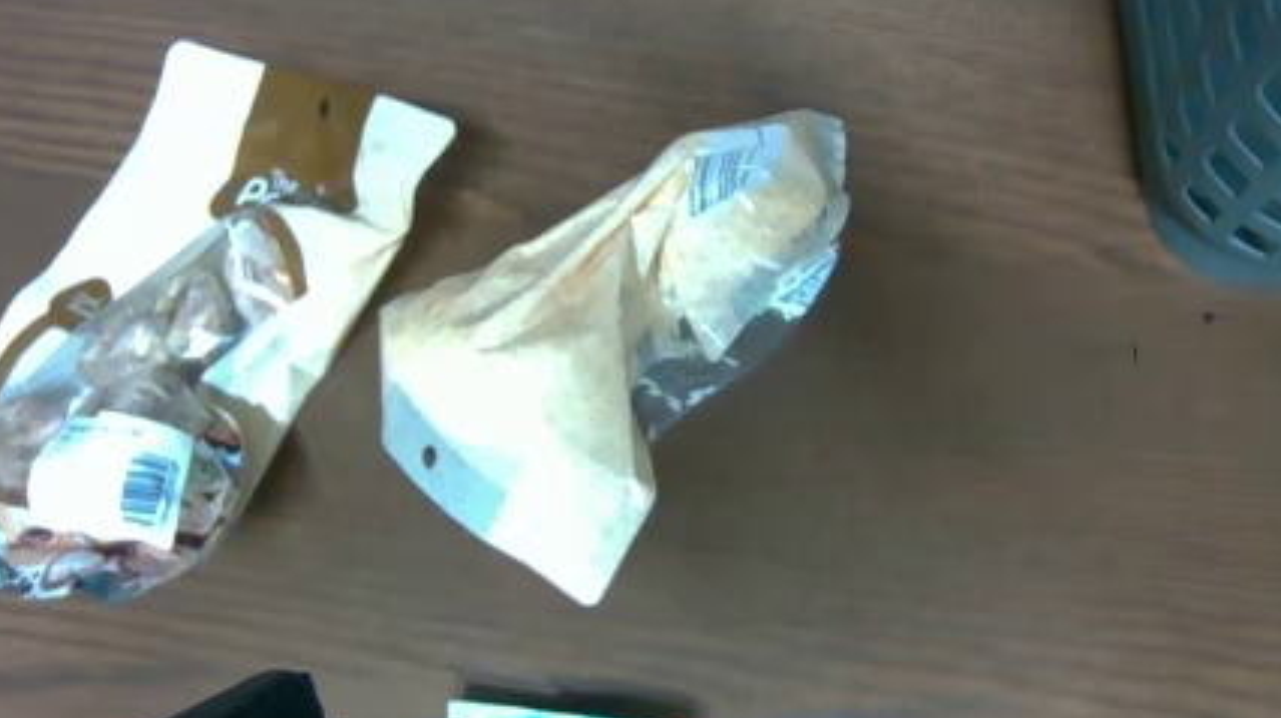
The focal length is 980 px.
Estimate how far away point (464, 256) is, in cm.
38.8
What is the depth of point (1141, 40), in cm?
40.8
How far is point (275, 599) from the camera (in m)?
0.340
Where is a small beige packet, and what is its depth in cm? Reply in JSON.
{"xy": [551, 355], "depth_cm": 31.6}
